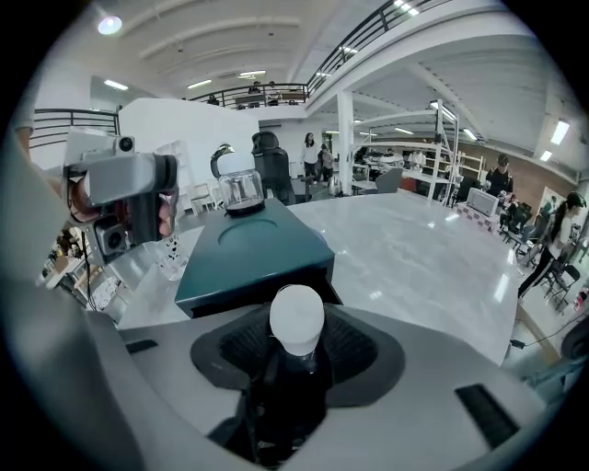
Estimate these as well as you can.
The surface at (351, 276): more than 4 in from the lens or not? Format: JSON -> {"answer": true}
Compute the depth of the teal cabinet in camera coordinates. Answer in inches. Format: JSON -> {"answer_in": 5.7}
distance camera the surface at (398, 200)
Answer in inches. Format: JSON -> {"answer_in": 22.4}
